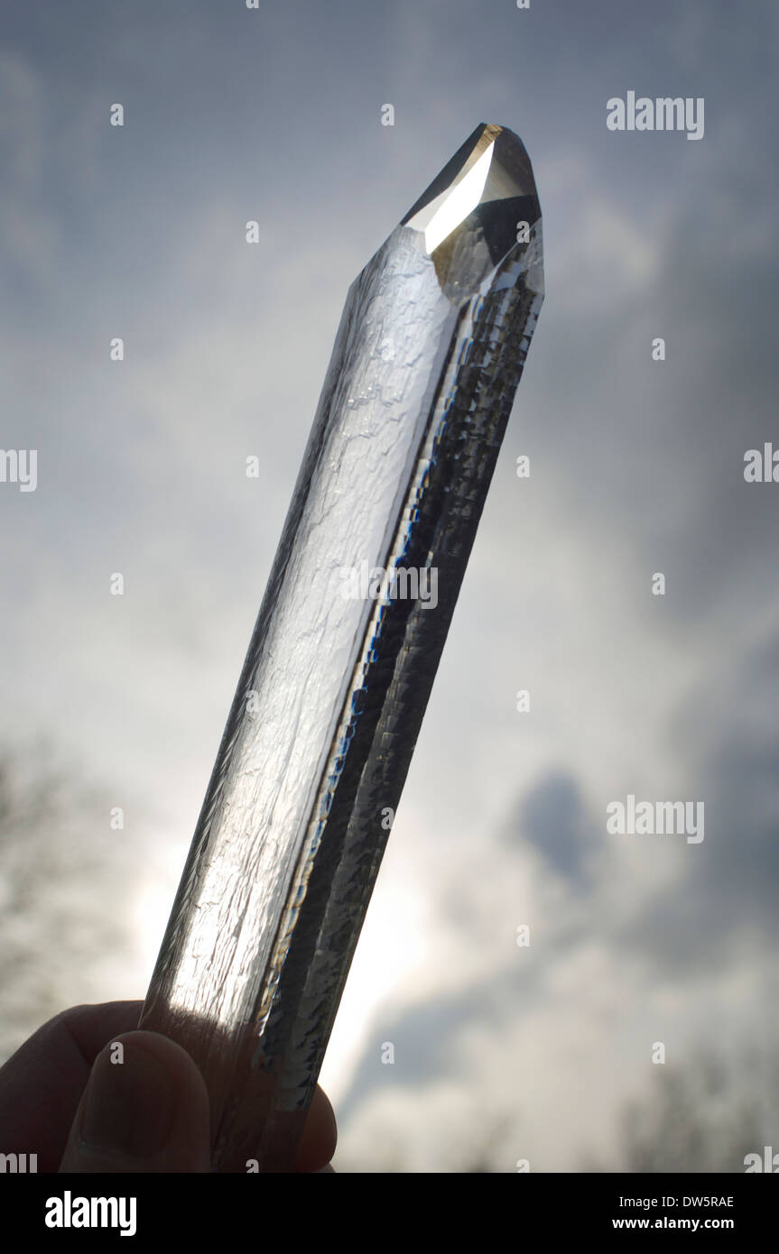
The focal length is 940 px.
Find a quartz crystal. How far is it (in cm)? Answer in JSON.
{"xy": [345, 643], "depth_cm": 13.4}
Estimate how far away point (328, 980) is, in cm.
14.1
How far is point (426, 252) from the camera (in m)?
0.13
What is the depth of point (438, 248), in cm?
13.0
